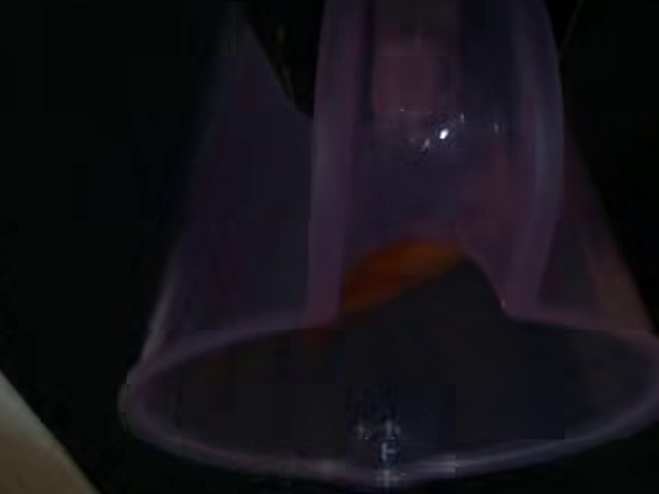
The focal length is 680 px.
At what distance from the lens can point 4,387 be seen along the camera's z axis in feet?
2.264

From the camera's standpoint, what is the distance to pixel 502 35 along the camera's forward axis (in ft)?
0.250

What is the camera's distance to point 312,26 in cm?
7.0

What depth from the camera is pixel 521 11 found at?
0.245ft

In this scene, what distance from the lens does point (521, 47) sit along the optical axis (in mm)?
76

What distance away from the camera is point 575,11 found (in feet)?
0.229

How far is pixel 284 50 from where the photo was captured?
70 millimetres

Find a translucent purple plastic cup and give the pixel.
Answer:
[397, 298]
